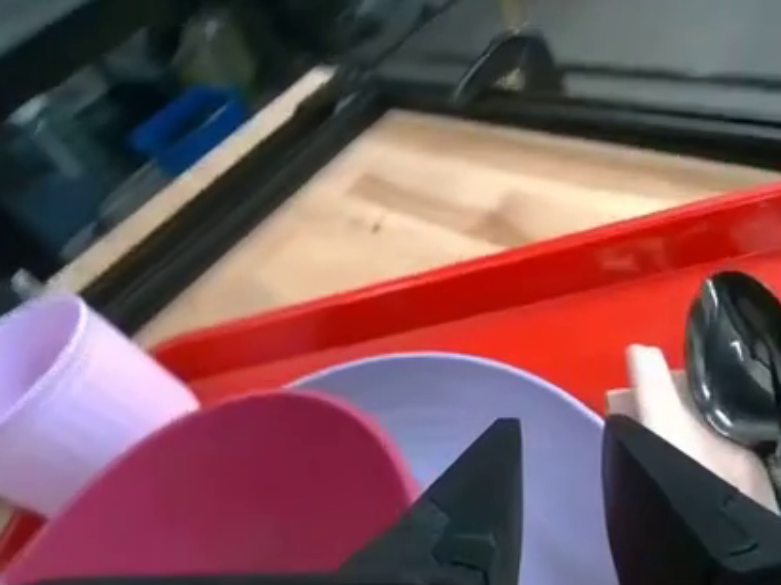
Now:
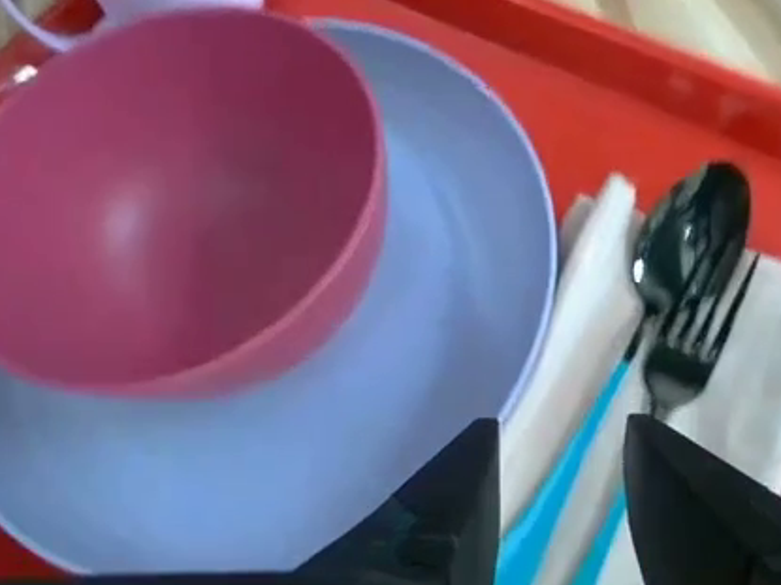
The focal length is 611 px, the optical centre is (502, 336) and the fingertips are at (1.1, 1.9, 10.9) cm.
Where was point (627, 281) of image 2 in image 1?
[716, 438]
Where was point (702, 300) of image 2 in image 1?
out of view
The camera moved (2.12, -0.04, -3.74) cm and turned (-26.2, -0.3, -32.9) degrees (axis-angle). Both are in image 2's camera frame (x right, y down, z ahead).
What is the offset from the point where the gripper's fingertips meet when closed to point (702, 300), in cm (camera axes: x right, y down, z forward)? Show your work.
In image 1: out of view, so can't triangulate
Depth ≈ 24.1 cm
Right of the camera = (x - centre x) · depth / focal length = (702 - 502) · 24.1 / 611 = 7.9 cm
Down from the camera = (y - centre y) · depth / focal length = (300 - 336) · 24.1 / 611 = -1.4 cm
Offset = (right, down, depth) - fingertips = (7.9, -1.4, 24.1) - (1.1, 1.9, 10.9) = (6.8, -3.3, 13.2) cm
Between the fingers? no
